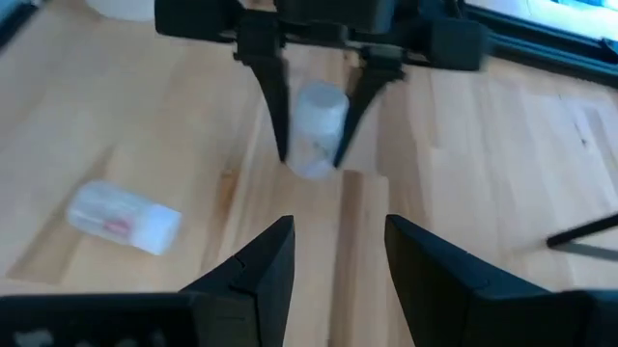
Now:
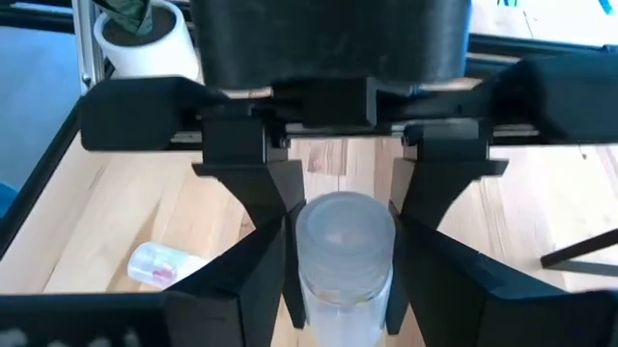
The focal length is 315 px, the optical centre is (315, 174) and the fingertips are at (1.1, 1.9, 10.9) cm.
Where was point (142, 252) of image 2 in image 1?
[91, 193]
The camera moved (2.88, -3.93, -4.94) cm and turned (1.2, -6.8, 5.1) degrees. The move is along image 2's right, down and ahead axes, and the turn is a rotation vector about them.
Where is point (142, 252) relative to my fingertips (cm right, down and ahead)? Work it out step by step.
Same point in image 1: (91, 193)
Lens distortion: small
With the camera's turn undone = (91, 193) rotated by (-1.2, 6.8, -5.1) degrees = (145, 215)
Shift in y = 215 − 252 = -37 px
Pixels from centre = 215 − 174 = 41 px
Depth = (focal length × move down − pixels from centre × move ahead) ÷ shift = (315 × (-3.93) − 41 × (-4.94)) ÷ (-37) = (-1237.95 − (-202.54)) ÷ (-37) = -1035.41 ÷ (-37) = 28.0 cm
Right of the camera ≈ -15.6 cm
Down from the camera ≈ 7.0 cm
Offset = (right, down, depth) − fingertips = (-15.6, 7.0, 28.0) − (1.1, 1.9, 10.9) = (-16.7, 5.1, 17.1) cm
Would the fingertips close on that exact spot? no
